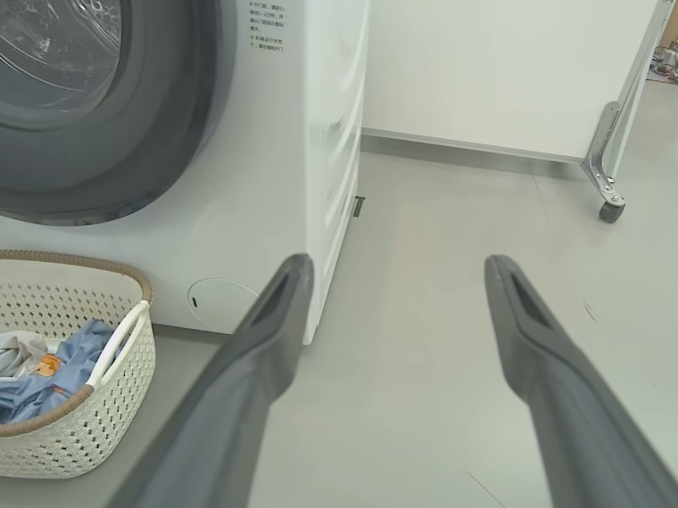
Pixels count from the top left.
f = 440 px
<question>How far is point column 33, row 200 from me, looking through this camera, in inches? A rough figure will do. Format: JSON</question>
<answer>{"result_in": 19}</answer>
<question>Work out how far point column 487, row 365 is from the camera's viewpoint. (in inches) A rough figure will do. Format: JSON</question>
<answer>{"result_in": 25}</answer>
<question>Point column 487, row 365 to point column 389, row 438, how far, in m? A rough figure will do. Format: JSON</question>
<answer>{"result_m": 0.19}</answer>
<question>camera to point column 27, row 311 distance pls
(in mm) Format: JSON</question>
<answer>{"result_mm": 597}</answer>
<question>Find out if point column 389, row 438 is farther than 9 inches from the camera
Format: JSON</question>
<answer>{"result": true}</answer>
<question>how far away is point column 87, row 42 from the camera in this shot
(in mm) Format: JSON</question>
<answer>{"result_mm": 451}</answer>
